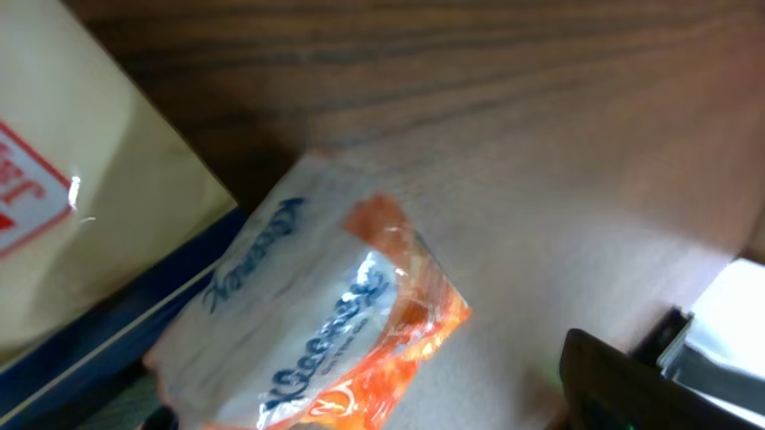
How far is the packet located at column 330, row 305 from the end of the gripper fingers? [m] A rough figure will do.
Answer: 0.03
